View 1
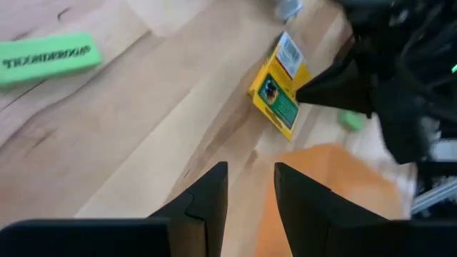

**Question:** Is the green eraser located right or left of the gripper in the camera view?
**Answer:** left

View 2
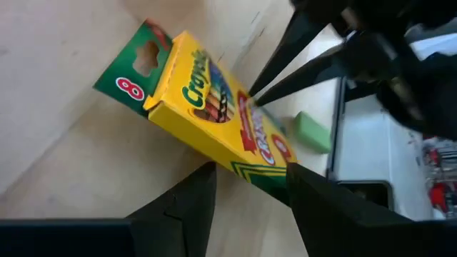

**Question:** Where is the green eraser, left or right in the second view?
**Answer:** right

